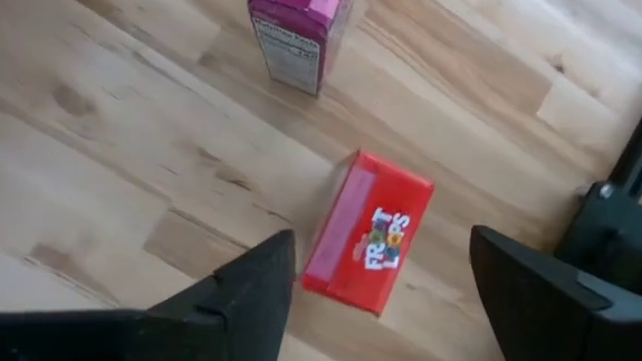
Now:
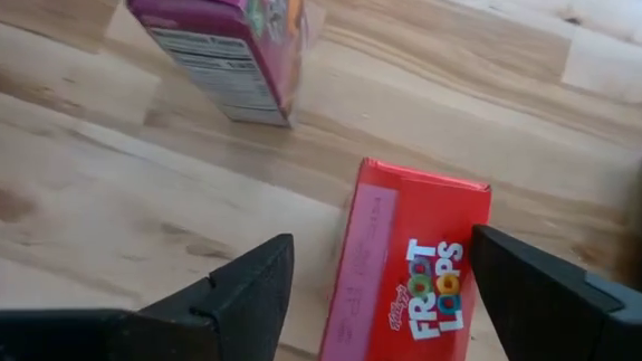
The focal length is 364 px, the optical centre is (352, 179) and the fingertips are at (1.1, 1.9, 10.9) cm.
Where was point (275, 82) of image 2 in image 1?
[323, 68]
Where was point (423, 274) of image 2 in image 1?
[380, 231]
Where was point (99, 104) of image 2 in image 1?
[163, 36]
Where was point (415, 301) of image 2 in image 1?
[372, 245]
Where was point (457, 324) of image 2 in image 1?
[393, 265]
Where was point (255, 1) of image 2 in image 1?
[334, 21]
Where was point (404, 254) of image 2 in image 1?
[372, 215]
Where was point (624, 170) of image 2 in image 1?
[558, 195]
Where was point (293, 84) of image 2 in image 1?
[330, 66]
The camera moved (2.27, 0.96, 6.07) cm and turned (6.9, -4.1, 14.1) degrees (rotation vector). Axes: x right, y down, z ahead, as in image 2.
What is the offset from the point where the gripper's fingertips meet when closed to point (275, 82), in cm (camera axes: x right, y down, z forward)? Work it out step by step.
Match in image 1: (323, 68)
Lens distortion: small
Without the rotation = (323, 68) rotated by (-6.9, 4.1, -14.1) degrees = (329, 121)
Parallax in x = 329 − 275 = 54 px
Pixels from centre = 329 − 352 = -23 px
Depth = (focal length × move right − pixels from centre × move ahead) ÷ parallax = (364 × 2.27 − (-23) × 6.07) ÷ 54 = (826.28 − (-139.61)) ÷ 54 = 965.89 ÷ 54 = 17.9 cm
Right of the camera = (x − centre x) × depth ÷ focal length = (275 − 352) × 17.9 ÷ 364 = -3.8 cm
Down from the camera = (y − centre y) × depth ÷ focal length = (82 − 179) × 17.9 ÷ 364 = -4.8 cm
From the fingertips = (right, down, depth) − fingertips = (-3.8, -4.8, 17.9) − (1.1, 1.9, 10.9) = (-4.9, -6.7, 7.0) cm
Between the fingers? no
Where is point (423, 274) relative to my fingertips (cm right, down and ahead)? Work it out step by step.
Match in image 1: (380, 231)
Lens distortion: small
Without the rotation = (380, 231) rotated by (-6.9, 4.1, -14.1) degrees = (425, 265)
Parallax in y = 265 − 274 = -9 px, too small to triangulate
Depth by eye ≈ 11.0 cm
Right of the camera = (x − centre x) × depth ÷ focal length = (423 − 352) × 11.0 ÷ 364 = 2.1 cm
Down from the camera = (y − centre y) × depth ÷ focal length = (274 − 179) × 11.0 ÷ 364 = 2.9 cm
From the fingertips = (right, down, depth) − fingertips = (2.1, 2.9, 11.0) − (1.1, 1.9, 10.9) = (1.0, 1.0, 0.1) cm
Between the fingers? yes
